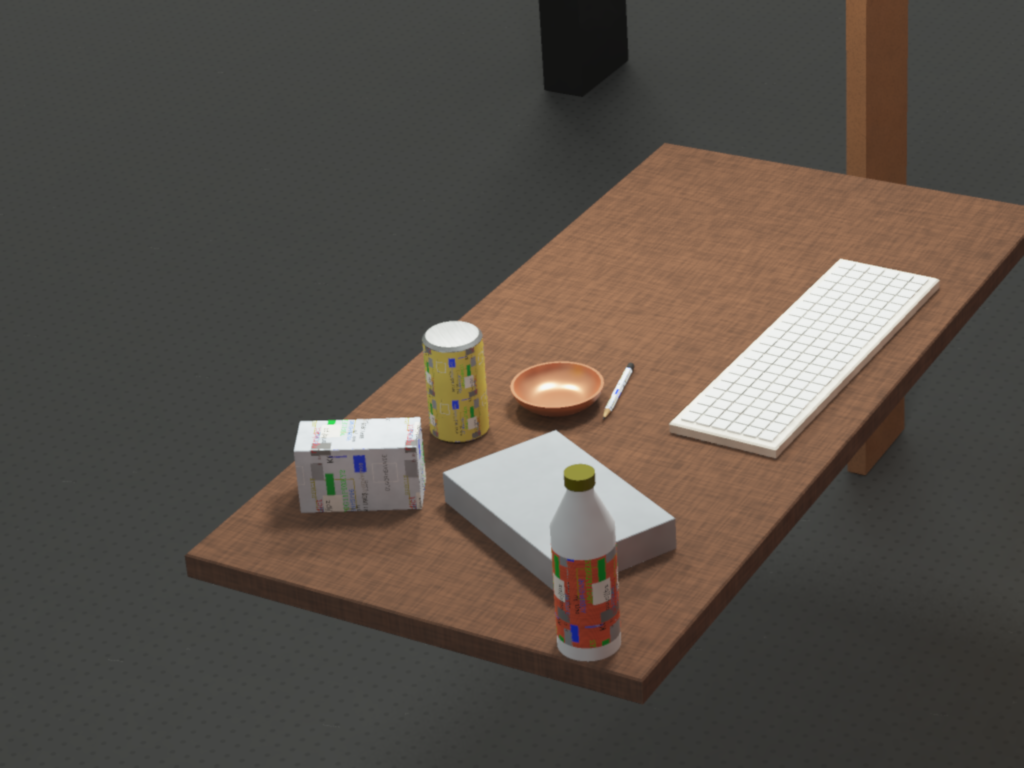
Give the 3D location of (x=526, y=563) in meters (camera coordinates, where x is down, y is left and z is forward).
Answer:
(0.183, -0.015, 2.786)

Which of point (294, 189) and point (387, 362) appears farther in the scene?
point (294, 189)

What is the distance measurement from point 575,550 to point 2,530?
2.033 meters

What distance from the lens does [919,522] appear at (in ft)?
13.988

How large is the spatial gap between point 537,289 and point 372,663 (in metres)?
0.906

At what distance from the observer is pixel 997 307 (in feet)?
15.936

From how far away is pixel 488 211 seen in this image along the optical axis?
532.6cm

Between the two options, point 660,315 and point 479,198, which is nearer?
point 660,315

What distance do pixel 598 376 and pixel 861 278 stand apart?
0.386 metres

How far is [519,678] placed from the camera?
3969 millimetres

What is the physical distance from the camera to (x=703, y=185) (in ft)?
11.648

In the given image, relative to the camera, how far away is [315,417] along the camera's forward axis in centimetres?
466.7

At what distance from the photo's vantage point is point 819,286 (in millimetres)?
3250

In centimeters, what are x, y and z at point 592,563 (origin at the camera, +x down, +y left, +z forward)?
(17.0, -7.6, 258.8)

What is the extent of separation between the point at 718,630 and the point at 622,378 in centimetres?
102.4

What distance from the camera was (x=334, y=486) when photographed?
2.892 m

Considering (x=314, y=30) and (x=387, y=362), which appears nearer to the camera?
(x=387, y=362)
